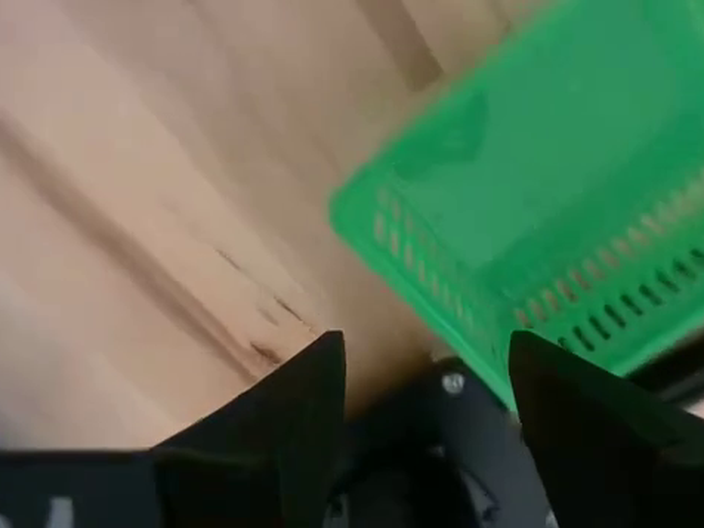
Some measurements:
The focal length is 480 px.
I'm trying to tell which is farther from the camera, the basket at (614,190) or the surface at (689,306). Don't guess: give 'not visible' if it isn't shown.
the basket at (614,190)
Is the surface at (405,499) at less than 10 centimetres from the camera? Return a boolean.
false
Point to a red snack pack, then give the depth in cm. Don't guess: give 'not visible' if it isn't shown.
not visible
